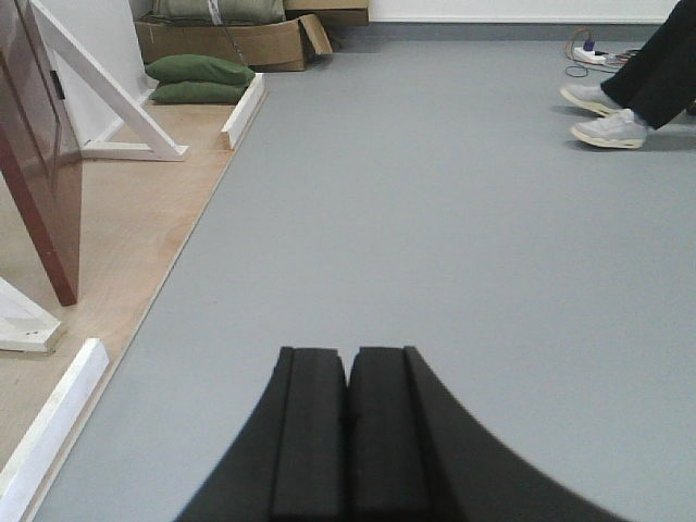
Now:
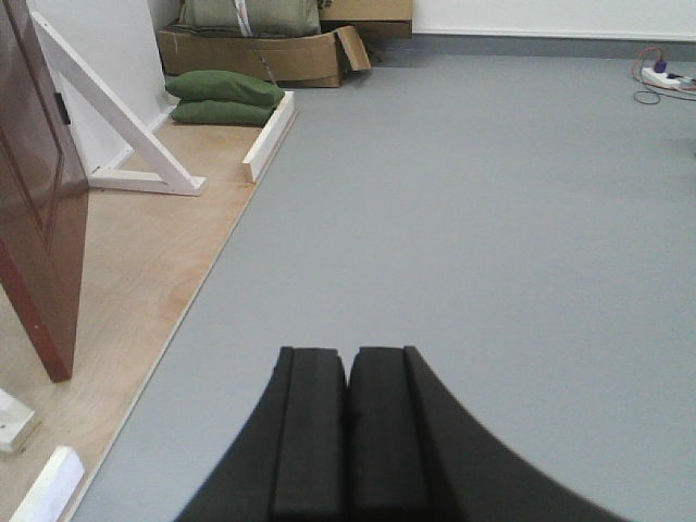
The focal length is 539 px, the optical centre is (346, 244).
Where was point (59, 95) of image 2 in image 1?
[54, 72]
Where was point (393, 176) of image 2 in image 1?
[356, 141]
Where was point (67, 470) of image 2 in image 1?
[97, 356]
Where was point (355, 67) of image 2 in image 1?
[318, 52]
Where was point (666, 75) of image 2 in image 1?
[593, 53]
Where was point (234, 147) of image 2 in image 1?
[211, 121]
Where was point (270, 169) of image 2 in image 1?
[245, 139]
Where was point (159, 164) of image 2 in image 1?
[147, 134]
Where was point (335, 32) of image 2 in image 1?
[299, 19]
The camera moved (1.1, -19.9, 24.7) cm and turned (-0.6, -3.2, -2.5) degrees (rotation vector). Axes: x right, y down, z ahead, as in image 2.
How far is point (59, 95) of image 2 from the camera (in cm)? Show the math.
Same point in image 1: (54, 72)
Lens distortion: small
Corrected for the turn = (54, 72) rotated by (0.6, 3.2, 2.5) degrees = (99, 59)
Shift in x = 99 - 59 = 40 px
Pixels from centre = 99 - 346 = -247 px
Depth = (focal length × move right - pixels from centre × move ahead) / shift = (539 × 1.1 - (-247) × 24.7) / 40 = (592.9 - (-6100.9)) / 40 = 6693.8 / 40 = 167.3 cm
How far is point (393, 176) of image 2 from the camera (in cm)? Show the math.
Same point in image 1: (356, 141)
Lens distortion: small
Corrected for the turn = (356, 141) rotated by (0.6, 3.2, 2.5) degrees = (391, 136)
Shift in y = 136 - 176 = -40 px
Pixels from centre = 136 - 244 = -108 px
Depth = (focal length × move down - pixels from centre × move ahead) / shift = (539 × (-19.9) - (-108) × 24.7) / (-40) = (-10726.1 - (-2667.6)) / (-40) = -8058.5 / (-40) = 201.5 cm
